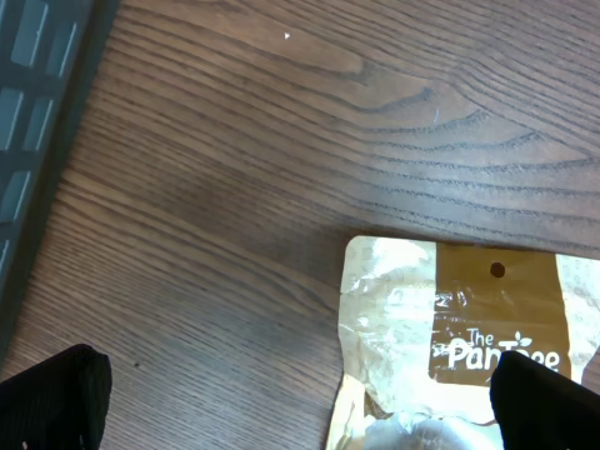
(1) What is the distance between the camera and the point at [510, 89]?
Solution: 21.7cm.
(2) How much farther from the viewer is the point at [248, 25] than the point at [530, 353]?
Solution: 3.0cm.
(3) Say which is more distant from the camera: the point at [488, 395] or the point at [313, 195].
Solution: The point at [313, 195].
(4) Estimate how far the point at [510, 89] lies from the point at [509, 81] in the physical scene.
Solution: 0.4cm.
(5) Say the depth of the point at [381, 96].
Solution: 22.2cm.
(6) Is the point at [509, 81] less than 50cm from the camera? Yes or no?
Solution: Yes.
